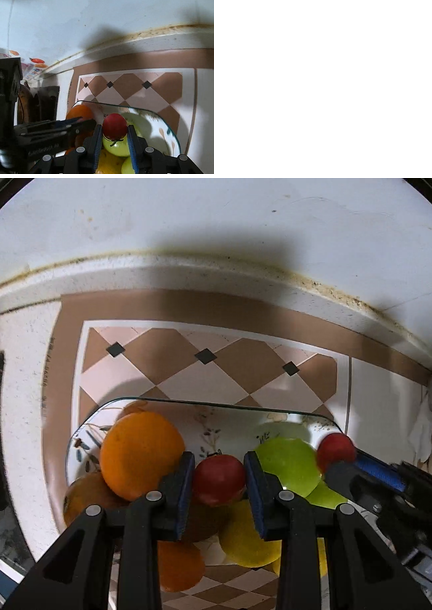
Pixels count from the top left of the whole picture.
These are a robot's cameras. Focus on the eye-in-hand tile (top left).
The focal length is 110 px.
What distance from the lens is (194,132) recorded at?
0.116m

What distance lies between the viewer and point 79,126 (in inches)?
5.73

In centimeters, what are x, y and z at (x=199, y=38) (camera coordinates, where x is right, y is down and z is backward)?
(12.7, -7.4, -11.1)

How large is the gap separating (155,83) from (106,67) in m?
0.123

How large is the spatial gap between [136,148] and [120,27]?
6.41 inches

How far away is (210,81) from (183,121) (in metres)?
0.075

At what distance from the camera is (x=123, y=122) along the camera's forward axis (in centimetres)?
11.1

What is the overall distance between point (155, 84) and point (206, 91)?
8.8cm

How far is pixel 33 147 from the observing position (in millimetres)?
75

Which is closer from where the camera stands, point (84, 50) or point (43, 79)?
point (84, 50)

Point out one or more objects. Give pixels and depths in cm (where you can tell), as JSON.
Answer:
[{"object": "green apples", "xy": [118, 146], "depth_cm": 13.7}, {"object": "dish", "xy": [170, 127]}]

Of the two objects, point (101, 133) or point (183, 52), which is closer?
point (101, 133)

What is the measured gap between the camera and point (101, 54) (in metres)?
0.244

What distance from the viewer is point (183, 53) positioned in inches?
5.89

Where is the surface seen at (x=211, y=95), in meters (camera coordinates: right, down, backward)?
(0.148, 0.007, -0.110)

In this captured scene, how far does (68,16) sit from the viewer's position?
13.7 centimetres

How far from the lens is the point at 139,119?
163mm

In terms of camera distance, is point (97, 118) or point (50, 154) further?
point (97, 118)
